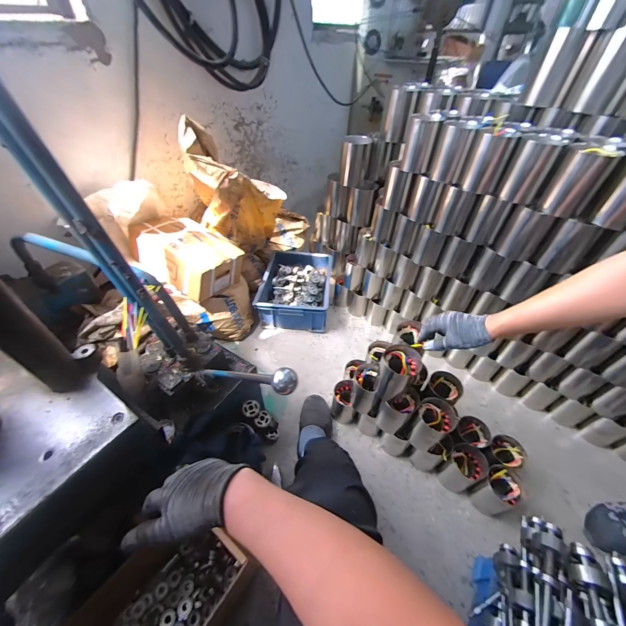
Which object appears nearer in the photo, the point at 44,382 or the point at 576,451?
the point at 44,382

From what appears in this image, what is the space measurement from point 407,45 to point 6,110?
2245mm

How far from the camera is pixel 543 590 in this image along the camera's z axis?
455 millimetres

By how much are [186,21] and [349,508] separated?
1420mm

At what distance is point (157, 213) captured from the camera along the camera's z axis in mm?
1052

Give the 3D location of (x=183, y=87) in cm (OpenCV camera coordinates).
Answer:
(-47.8, -83.0, 103.0)

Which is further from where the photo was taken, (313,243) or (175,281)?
(313,243)

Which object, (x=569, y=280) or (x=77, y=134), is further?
(x=77, y=134)

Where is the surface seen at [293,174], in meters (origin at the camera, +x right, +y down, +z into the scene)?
(-0.121, -0.867, 1.765)

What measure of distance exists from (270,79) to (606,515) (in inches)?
78.42

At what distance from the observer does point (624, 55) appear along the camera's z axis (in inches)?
26.63

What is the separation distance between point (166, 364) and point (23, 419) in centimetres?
25.0

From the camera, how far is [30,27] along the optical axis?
2.244 feet

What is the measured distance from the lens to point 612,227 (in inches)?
24.40

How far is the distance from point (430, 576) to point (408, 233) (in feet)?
3.06

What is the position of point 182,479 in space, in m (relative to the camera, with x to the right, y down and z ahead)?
(-0.170, 0.216, 0.368)

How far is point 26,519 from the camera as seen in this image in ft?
1.31

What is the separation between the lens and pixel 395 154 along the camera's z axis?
3.698 ft

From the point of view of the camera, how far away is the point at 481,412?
39.11 inches

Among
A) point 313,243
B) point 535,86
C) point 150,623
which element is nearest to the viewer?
point 150,623

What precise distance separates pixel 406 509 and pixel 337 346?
0.59 m

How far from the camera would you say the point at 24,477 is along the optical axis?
426 millimetres

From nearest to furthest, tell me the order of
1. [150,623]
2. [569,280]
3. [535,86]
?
[569,280]
[150,623]
[535,86]
